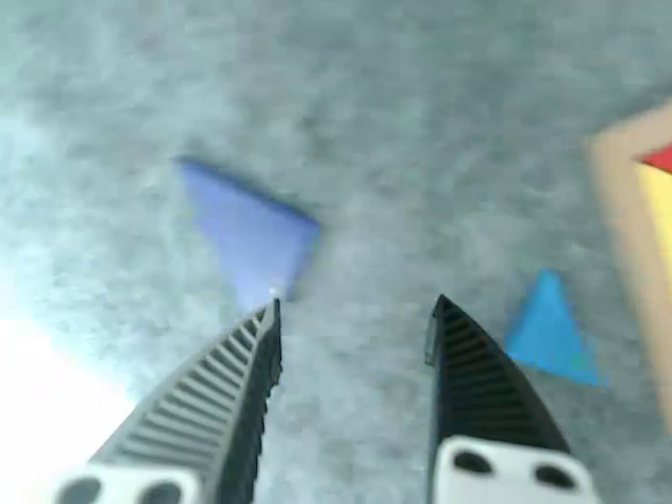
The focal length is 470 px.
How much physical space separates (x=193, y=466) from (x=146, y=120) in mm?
119

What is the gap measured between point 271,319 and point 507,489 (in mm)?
65

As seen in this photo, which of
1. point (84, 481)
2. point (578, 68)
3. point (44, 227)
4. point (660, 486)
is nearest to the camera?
point (84, 481)

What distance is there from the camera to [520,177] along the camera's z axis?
0.15m

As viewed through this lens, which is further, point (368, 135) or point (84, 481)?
point (368, 135)

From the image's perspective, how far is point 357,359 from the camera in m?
0.18

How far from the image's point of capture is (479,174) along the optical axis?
156mm

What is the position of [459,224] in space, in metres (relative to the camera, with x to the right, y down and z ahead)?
(0.042, -0.010, 0.161)

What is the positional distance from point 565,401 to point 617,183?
0.09 m

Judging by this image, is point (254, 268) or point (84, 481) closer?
point (84, 481)

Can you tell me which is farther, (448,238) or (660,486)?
(660,486)

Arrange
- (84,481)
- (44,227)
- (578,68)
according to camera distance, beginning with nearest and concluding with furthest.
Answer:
1. (84,481)
2. (578,68)
3. (44,227)

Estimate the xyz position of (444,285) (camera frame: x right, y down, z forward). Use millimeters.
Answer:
(39, 11, 169)

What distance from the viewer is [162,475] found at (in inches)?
2.82

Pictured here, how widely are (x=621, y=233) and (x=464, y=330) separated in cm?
8.3

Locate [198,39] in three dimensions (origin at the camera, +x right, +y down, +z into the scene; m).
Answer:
(-0.043, -0.067, 0.149)

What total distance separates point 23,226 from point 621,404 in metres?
0.23

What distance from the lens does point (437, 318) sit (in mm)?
117

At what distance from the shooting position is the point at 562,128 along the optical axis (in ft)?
0.49

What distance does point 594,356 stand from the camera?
0.17m

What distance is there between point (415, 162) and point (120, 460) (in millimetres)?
118

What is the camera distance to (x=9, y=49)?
0.15 meters

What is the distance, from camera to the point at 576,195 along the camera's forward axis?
156 millimetres
